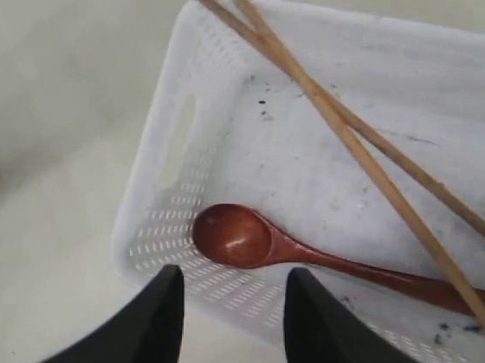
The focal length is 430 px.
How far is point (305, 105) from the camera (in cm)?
27.7
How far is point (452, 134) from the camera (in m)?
0.25
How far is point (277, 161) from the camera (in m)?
0.28
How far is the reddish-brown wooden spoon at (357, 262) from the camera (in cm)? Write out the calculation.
True size ≈ 15.4 cm
Endpoints: (192, 226), (449, 283)
Size in the image = √((449 - 192)² + (283 - 226)²) = 263 px
Distance = focal length × true size / size in the image = 430 × 15.4 / 263 = 25.2 cm
